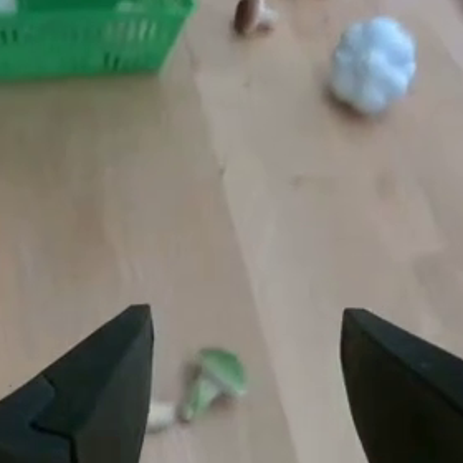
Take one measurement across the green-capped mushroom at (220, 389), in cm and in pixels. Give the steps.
True size ≈ 2.2 cm
Endpoints: (194, 381), (239, 396)
Apparent size = √((239 - 194)² + (396 - 381)²) = 47 px
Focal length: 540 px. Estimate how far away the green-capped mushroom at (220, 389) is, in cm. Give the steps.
Depth = focal length × true size / apparent size = 540 × 2.2 / 47 = 25.3 cm
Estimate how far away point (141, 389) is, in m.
0.094
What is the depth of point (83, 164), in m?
0.323
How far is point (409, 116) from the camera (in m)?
0.406
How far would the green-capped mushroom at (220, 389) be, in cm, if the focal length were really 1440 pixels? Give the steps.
Depth = focal length × true size / apparent size = 1440 × 2.2 / 47 = 67.4 cm
